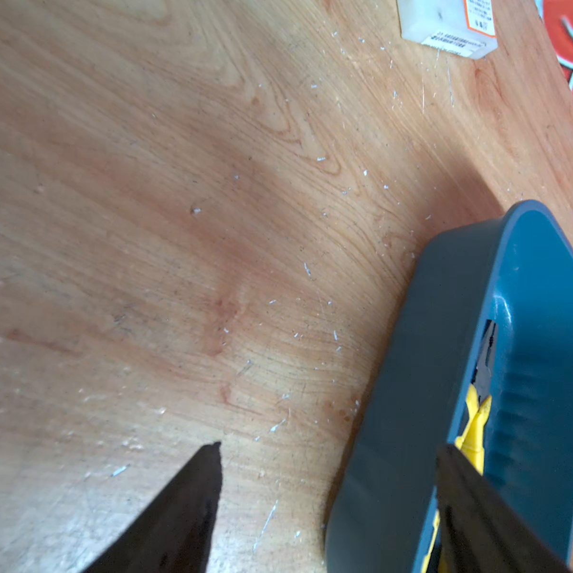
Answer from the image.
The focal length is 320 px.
What's the lateral misalignment of the storage box at pixel x=407, y=372 relative to the jaws, in cm? Answer in JSON. Use signs: + is right.
=> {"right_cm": 4.6}
How far does the arm still need to advance before the fingertips are even with the storage box at pixel x=407, y=372, in cm? Answer in JSON.
=> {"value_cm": 7.2}
